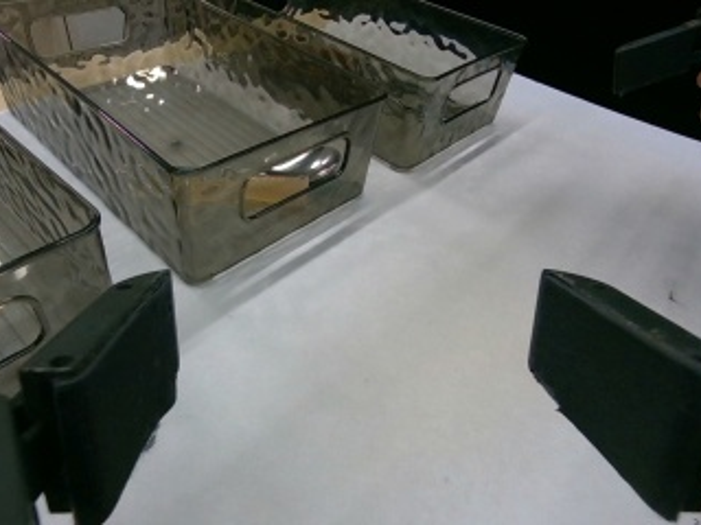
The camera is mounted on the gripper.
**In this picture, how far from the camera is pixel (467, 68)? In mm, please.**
350 millimetres

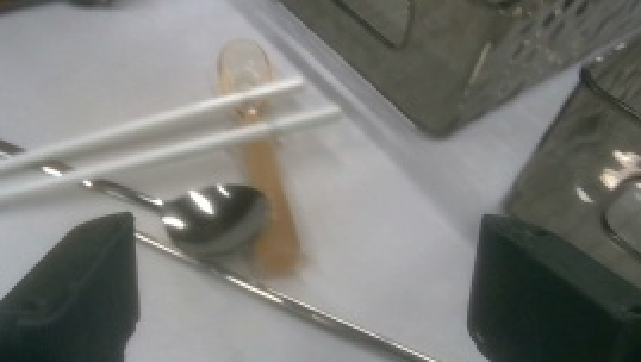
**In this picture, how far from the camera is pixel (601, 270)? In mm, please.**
81 millimetres

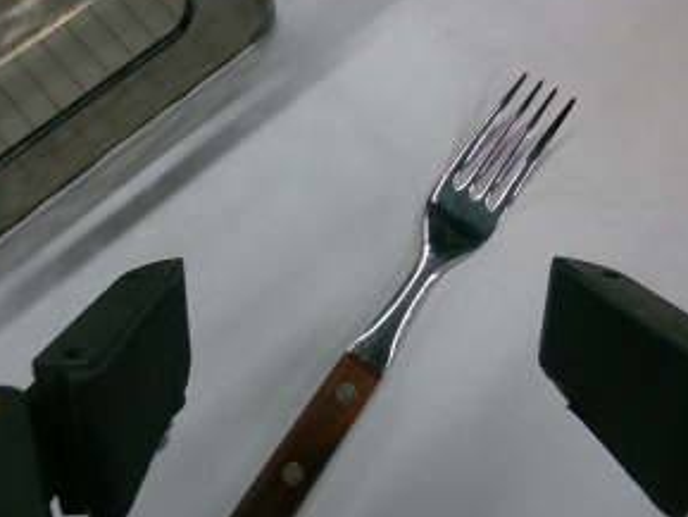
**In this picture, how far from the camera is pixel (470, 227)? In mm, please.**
172 millimetres

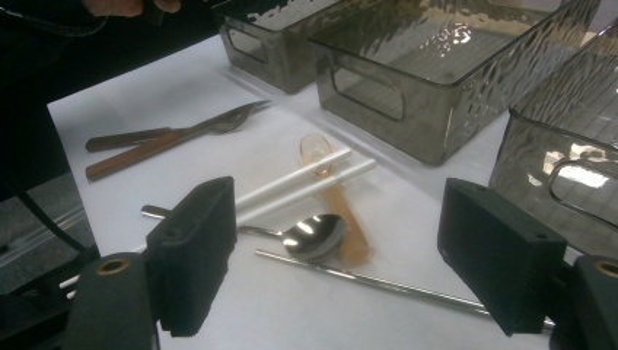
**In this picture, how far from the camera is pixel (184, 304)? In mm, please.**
67 millimetres

